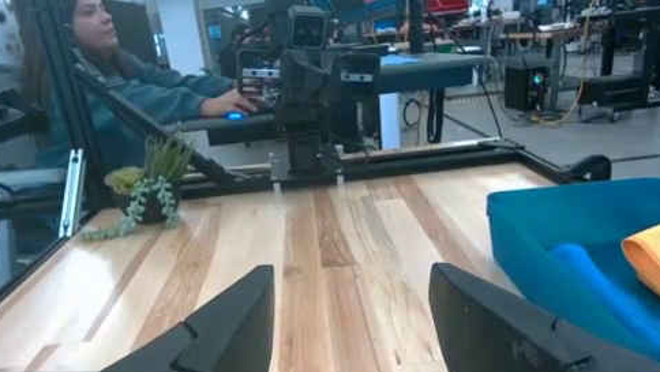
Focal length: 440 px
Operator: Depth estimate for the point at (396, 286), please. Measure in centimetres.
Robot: 42.2 cm
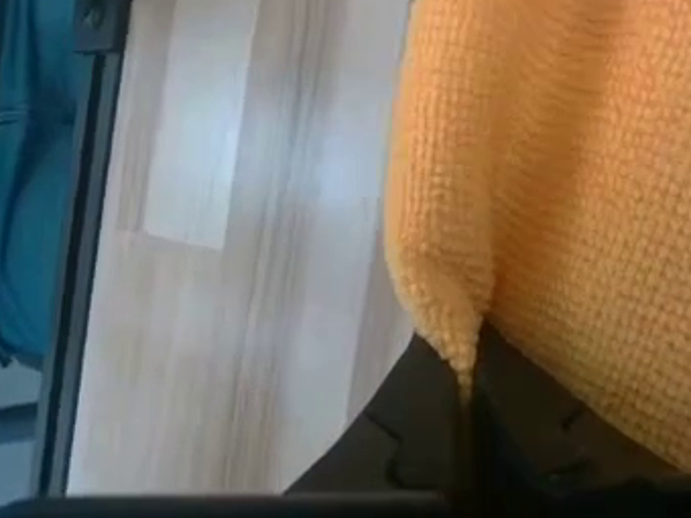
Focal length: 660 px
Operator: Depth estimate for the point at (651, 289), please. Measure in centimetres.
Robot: 9.1 cm
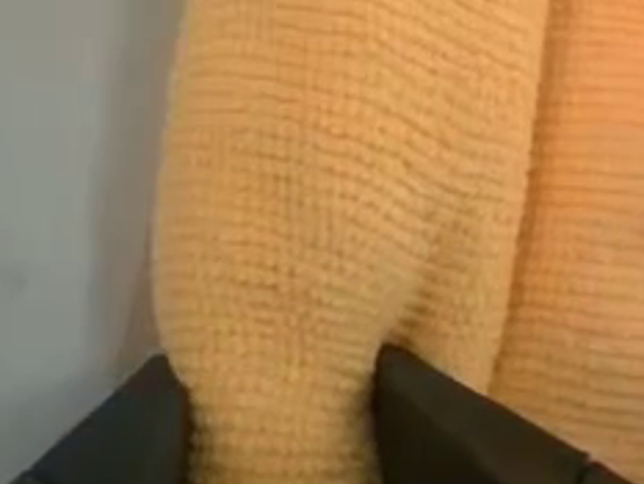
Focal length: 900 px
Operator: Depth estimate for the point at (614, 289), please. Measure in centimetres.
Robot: 10.7 cm
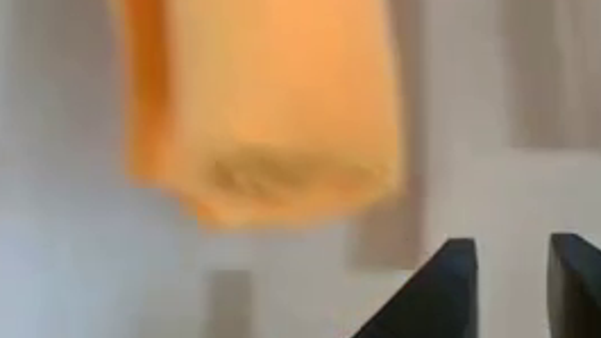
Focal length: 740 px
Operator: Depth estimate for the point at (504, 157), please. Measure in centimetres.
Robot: 15.8 cm
